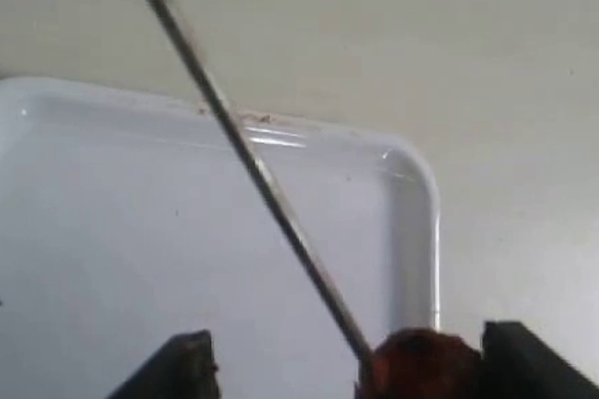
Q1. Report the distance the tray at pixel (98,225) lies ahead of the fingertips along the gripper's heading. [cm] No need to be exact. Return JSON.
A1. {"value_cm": 12}

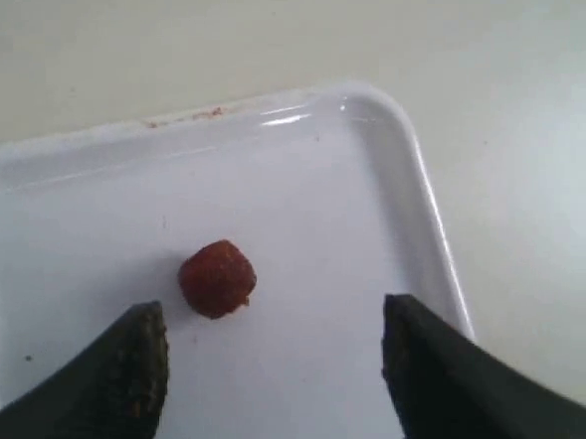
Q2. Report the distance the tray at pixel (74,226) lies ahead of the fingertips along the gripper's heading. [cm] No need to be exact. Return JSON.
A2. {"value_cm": 7}

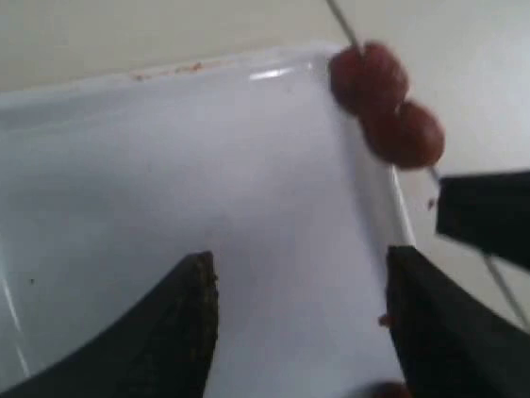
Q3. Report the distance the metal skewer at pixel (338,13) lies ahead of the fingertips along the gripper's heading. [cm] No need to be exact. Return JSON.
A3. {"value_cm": 16}

